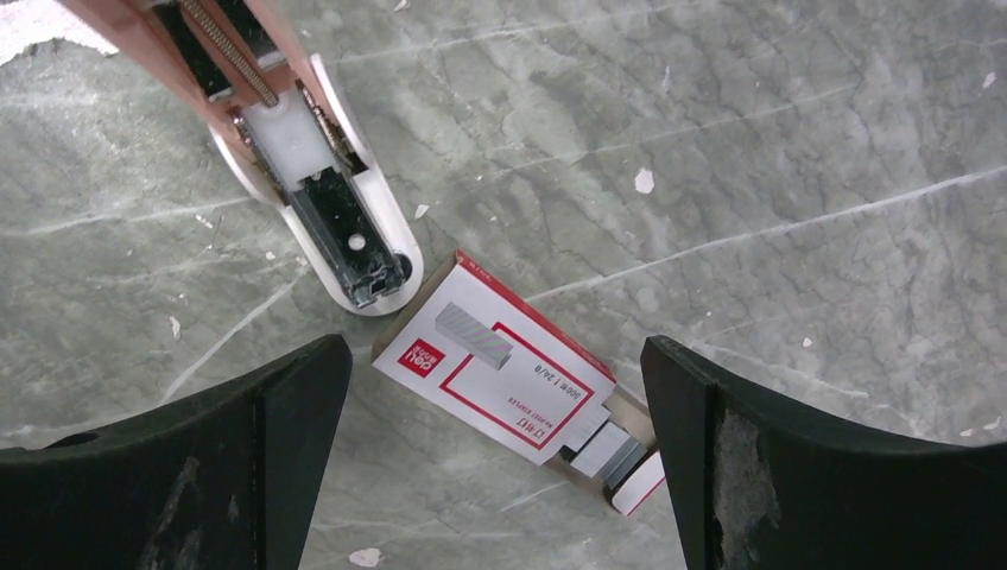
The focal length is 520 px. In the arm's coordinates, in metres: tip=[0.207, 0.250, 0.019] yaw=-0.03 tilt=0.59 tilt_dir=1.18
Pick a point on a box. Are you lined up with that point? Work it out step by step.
Box: pixel (470, 347)
Going straight down, the gripper lands at: (492, 346)
Gap right in the picture: about -0.006 m
Gap up in the picture: about 0.000 m
Picture right, in the arm's axes = (cos(yaw), sin(yaw)) = (cos(-0.03), sin(-0.03)) = (1.000, -0.030)
Picture up, in the arm's axes = (-sin(yaw), cos(yaw)) = (0.030, 1.000)
Move = gap right * picture right + gap up * picture up = -0.006 * (1.000, -0.030) + 0.000 * (0.030, 1.000) = (-0.006, 0.000) m
Goal = tip + move = (0.207, 0.250) + (-0.006, 0.000) = (0.201, 0.250) m
Distance to move = sqrt((-0.006)^2 + 0.000^2) = 0.006 m
Lined up (within 0.02 m)? 0.006 < 0.02, so yes
